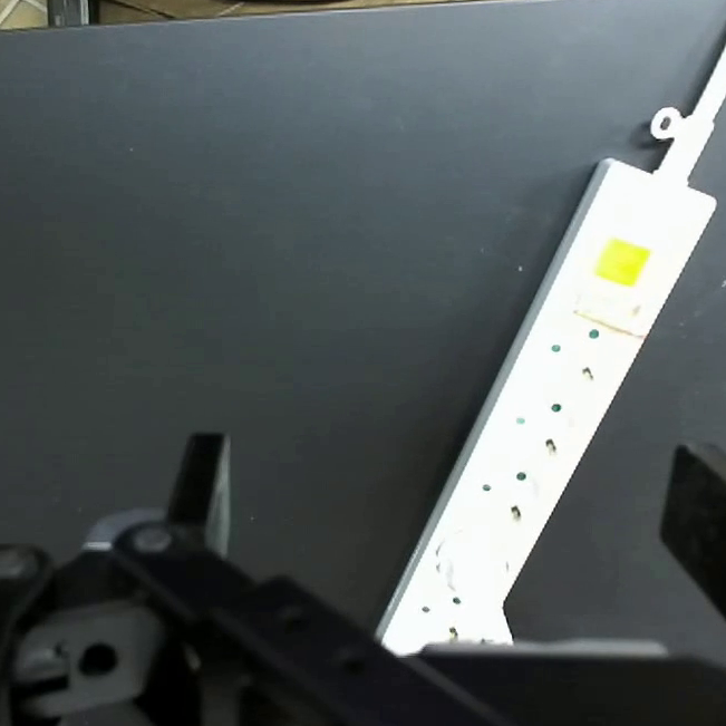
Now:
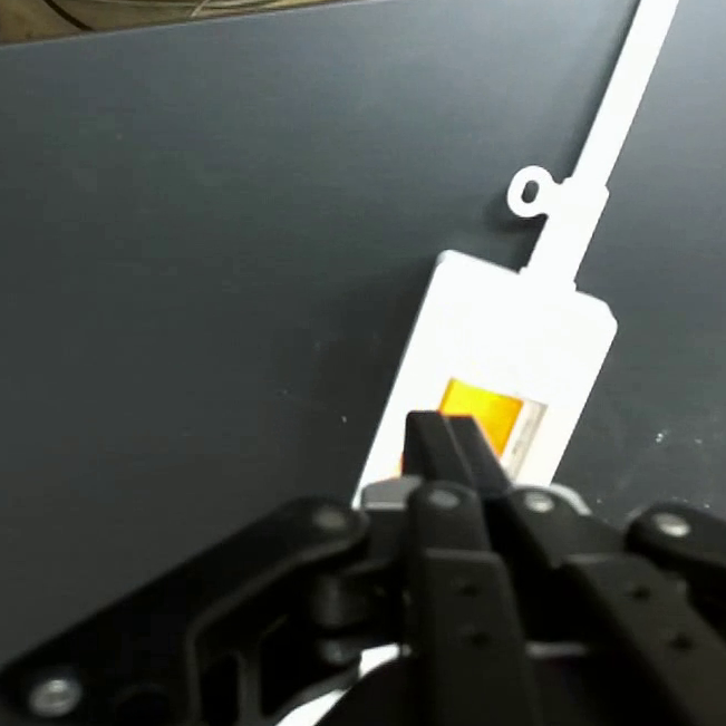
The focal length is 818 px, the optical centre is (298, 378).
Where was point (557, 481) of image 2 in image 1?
[662, 310]
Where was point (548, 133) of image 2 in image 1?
[675, 86]
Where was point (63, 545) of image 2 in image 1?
[313, 355]
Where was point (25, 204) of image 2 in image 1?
[318, 120]
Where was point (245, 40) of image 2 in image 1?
[484, 18]
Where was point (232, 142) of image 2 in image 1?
[467, 84]
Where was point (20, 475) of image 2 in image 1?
[289, 306]
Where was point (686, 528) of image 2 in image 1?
on the gripper
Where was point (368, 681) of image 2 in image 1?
on the gripper
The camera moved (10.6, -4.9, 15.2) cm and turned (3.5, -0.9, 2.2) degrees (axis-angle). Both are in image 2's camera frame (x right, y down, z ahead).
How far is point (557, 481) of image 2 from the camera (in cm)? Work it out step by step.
Same point in image 1: (662, 310)
Lens distortion: small
Without the rotation = (662, 310) rotated by (-3.5, 0.9, -2.2) degrees = (674, 346)
Parallax in y = 346 - 481 = -135 px
Pixels from centre = 346 - 378 = -32 px
Depth = (focal length × move down - pixels from centre × move ahead) / parallax = (818 × (-4.9) - (-32) × 15.2) / (-135) = (-4008.2 - (-486.4)) / (-135) = -3521.8 / (-135) = 26.1 cm
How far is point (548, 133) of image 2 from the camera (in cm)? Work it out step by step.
Same point in image 1: (675, 86)
Lens distortion: small
Without the rotation = (675, 86) rotated by (-3.5, 0.9, -2.2) degrees = (672, 125)
Parallax in x = 672 - 548 = 124 px
Pixels from centre = 672 - 298 = 374 px
Depth = (focal length × move right - pixels from centre × move ahead) / parallax = (818 × 10.6 - 374 × 15.2) / 124 = (8670.8 - 5684.8) / 124 = 2986 / 124 = 24.1 cm
